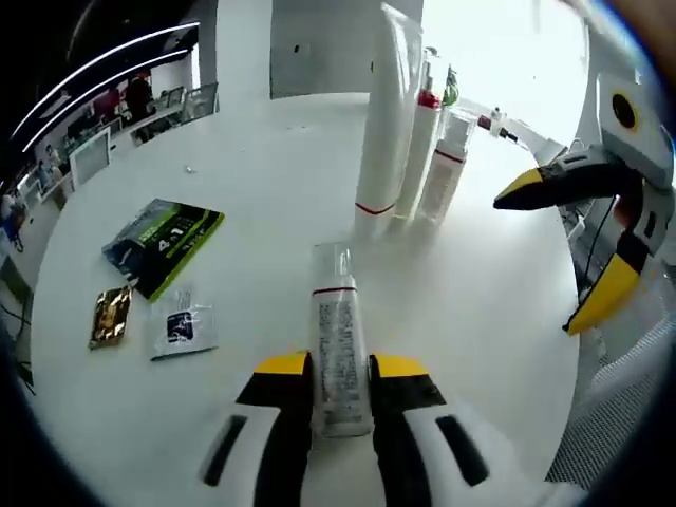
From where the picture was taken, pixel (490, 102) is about 1.436 metres away.
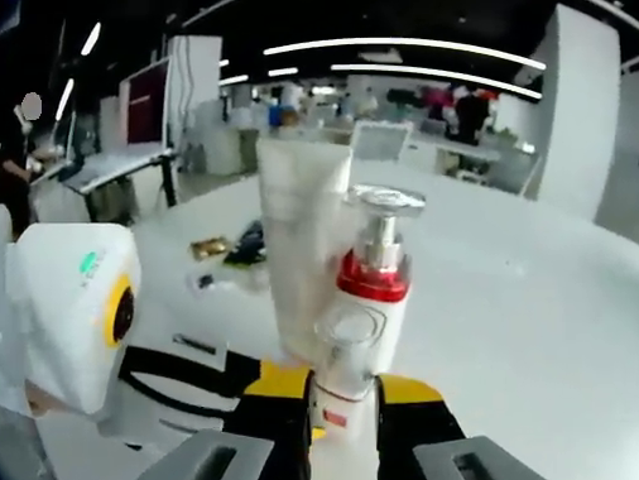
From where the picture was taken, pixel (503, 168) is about 1.701 metres away.
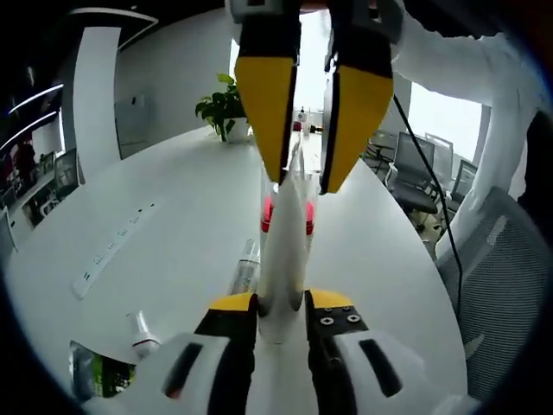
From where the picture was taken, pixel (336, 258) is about 0.259 metres away.
